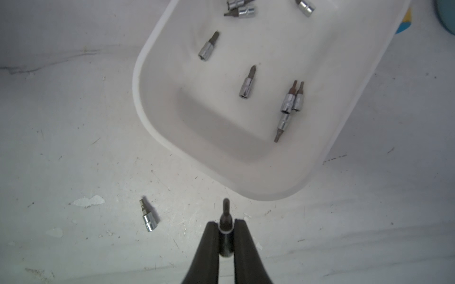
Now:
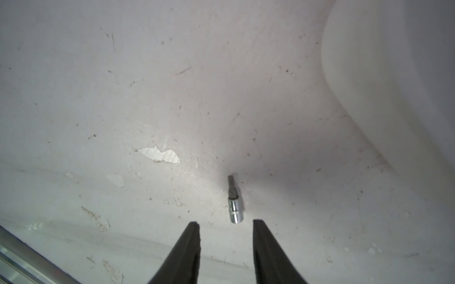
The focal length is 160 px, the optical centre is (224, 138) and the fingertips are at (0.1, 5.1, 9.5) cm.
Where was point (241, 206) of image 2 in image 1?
[154, 218]
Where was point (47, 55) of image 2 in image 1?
out of view
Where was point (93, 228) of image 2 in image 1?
out of view
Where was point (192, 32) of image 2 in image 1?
[97, 117]
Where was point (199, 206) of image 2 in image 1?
[126, 229]
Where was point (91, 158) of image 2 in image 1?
[31, 222]
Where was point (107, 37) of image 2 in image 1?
[37, 132]
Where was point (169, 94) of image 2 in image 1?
[88, 158]
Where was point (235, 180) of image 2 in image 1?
[146, 201]
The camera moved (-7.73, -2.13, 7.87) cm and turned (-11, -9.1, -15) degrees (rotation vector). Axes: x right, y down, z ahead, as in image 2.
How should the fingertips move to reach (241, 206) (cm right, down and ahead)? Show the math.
Same point in image 1: (154, 218)
Lens distortion: small
With the camera's turn undone = (154, 218) rotated by (11, 9.1, 15) degrees = (173, 165)
Parallax in x = 173 - 241 = -68 px
Pixels from centre = 173 - 224 = -51 px
Depth = (focal length * move right - pixels from centre * move ahead) / parallax = (160 * (-7.73) - (-51) * 7.87) / (-68) = (-1236.8 - (-401.37)) / (-68) = -835.43 / (-68) = 12.3 cm
Right of the camera: about 1.3 cm
Down from the camera: about 4.9 cm
Offset = (right, down, depth) - fingertips = (1.3, 4.9, 12.3) - (0.1, 5.1, 9.5) = (1.2, -0.2, 2.8) cm
Between the fingers? no
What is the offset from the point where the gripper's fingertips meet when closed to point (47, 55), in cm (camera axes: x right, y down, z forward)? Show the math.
Same point in image 1: out of view, so can't triangulate
Depth: about 12.5 cm
Right of the camera: about -14.0 cm
Down from the camera: about -6.1 cm
Offset = (right, down, depth) - fingertips = (-14.0, -6.1, 12.5) - (0.1, 5.1, 9.5) = (-14.1, -11.2, 3.0) cm
Between the fingers? no
